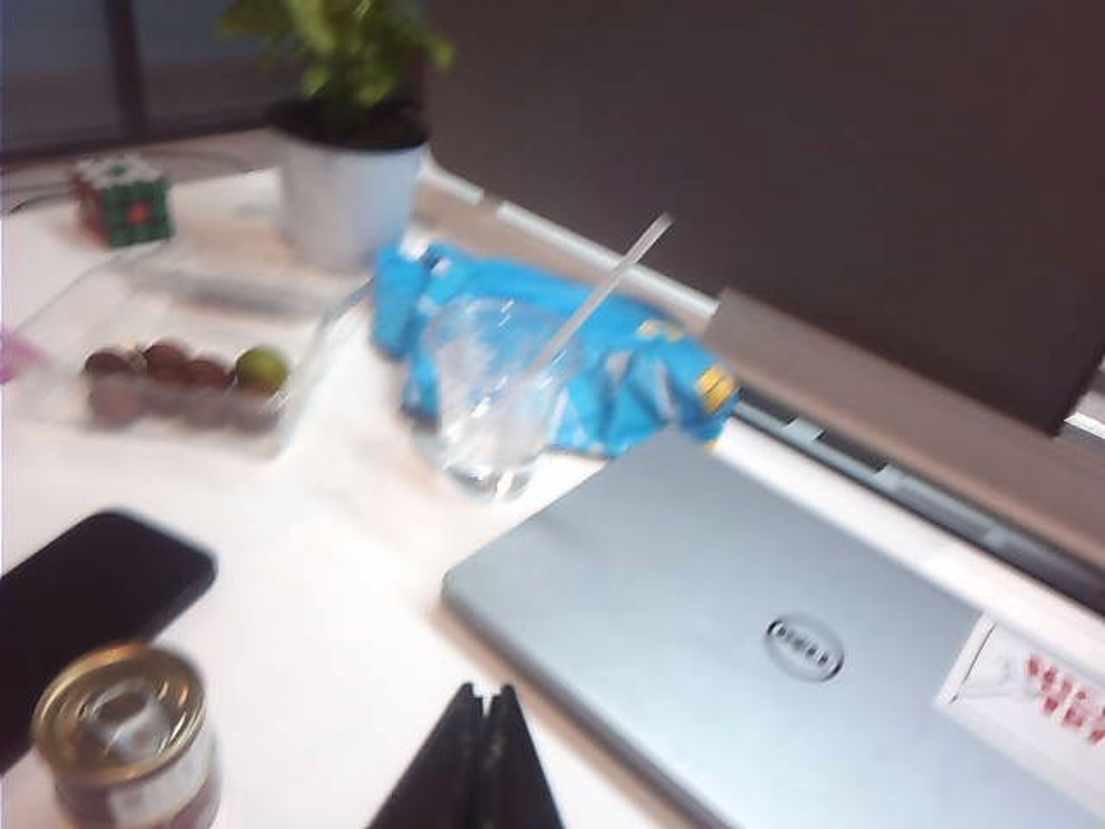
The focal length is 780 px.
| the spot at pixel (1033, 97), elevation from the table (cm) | 25 |
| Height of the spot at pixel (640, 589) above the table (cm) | 2 |
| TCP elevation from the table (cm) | 25 |
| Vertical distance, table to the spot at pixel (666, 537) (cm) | 2 |
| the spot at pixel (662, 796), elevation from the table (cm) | 0 |
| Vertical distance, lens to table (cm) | 33 |
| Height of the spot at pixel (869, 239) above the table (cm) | 13 |
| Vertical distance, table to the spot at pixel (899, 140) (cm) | 20 |
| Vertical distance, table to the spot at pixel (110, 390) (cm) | 4 |
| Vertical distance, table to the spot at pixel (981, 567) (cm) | 0 |
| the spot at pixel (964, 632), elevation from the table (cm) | 2 |
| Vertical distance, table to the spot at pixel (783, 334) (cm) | 4 |
